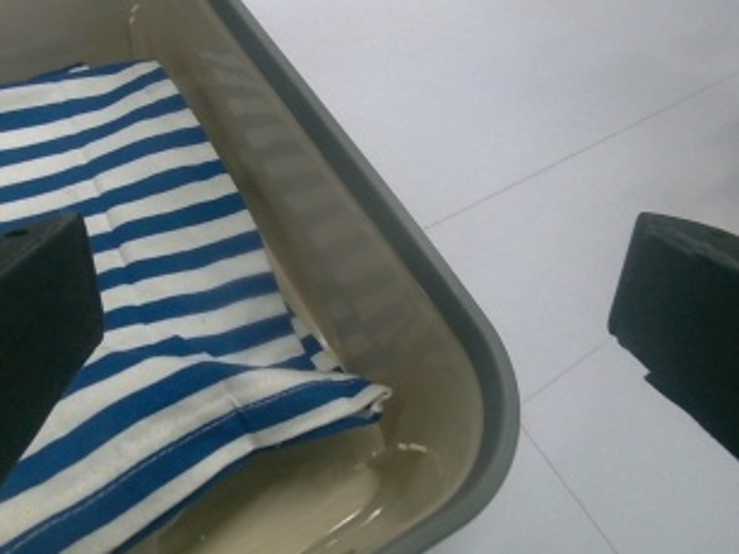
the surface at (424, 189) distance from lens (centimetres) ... 27.9
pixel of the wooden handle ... not in view
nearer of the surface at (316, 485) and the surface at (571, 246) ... surface at (316, 485)
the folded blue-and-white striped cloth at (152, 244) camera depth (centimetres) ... 19.8
